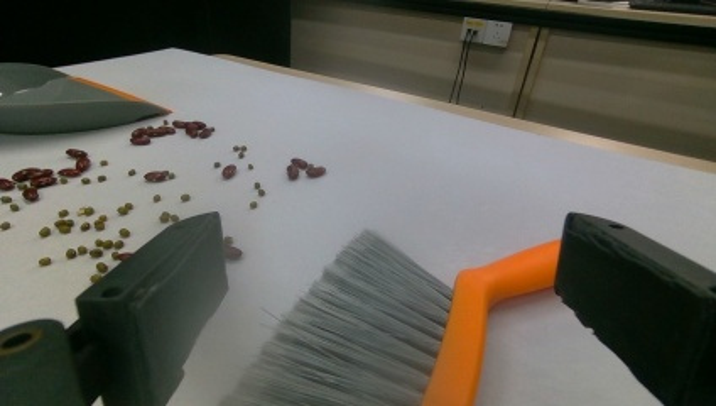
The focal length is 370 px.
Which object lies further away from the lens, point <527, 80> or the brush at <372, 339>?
point <527, 80>
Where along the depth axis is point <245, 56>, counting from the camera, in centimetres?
126.3
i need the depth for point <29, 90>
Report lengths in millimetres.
397
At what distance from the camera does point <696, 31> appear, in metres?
1.077
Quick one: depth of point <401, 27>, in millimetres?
1436
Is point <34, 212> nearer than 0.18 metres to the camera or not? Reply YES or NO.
NO
